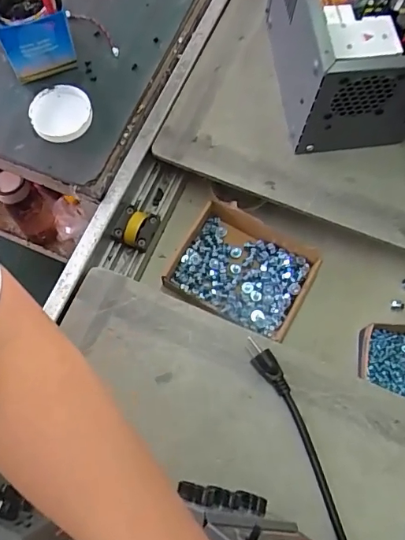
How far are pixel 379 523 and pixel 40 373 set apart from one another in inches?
16.51

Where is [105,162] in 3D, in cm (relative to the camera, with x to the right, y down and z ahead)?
(-13.5, -14.9, 63.2)

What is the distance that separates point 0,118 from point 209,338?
17.18 inches

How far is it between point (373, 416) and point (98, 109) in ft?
1.75

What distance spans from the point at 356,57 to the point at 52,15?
38.1 cm

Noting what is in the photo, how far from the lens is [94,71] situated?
0.68 metres

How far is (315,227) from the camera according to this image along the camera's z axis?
27.10 inches

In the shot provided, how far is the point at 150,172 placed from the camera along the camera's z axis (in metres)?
0.67

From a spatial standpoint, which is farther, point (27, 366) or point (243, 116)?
point (243, 116)

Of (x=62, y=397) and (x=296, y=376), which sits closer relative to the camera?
(x=62, y=397)

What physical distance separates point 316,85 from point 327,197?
146mm

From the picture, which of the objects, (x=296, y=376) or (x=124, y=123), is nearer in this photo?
(x=296, y=376)

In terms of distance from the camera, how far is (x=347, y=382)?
0.54 metres

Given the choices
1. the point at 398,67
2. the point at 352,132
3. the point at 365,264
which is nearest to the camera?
the point at 398,67

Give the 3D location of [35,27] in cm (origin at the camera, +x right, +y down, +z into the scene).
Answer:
(-21.9, -31.9, 58.8)

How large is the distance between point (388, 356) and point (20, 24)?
25.05 inches

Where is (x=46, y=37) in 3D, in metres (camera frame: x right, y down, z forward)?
(-0.210, -0.314, 0.604)

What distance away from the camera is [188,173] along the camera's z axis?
67.6 centimetres

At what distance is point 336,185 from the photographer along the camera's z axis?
61.8 cm

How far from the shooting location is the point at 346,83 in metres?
0.52

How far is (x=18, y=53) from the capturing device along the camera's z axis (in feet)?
2.04

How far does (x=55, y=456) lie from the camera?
0.25 metres

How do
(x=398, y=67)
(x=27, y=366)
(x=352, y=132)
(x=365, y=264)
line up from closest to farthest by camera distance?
(x=27, y=366), (x=398, y=67), (x=352, y=132), (x=365, y=264)
